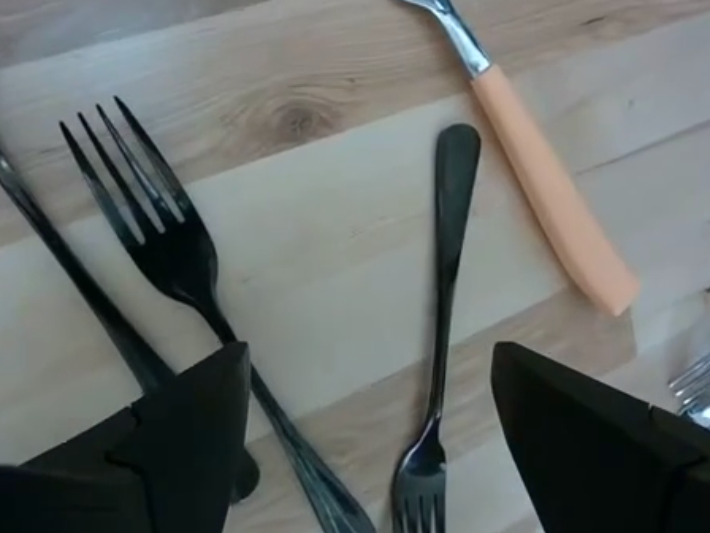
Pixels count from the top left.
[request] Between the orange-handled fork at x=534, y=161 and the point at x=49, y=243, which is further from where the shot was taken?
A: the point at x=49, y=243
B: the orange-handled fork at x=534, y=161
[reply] B
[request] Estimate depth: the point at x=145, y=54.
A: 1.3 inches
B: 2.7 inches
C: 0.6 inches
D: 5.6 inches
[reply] D
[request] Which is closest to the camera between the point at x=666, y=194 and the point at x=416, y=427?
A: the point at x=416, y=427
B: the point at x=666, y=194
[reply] A
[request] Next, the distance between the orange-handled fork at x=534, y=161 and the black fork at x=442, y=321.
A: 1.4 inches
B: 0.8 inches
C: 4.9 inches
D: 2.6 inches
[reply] D
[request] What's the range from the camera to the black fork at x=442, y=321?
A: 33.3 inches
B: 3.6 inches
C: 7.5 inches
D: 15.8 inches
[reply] C
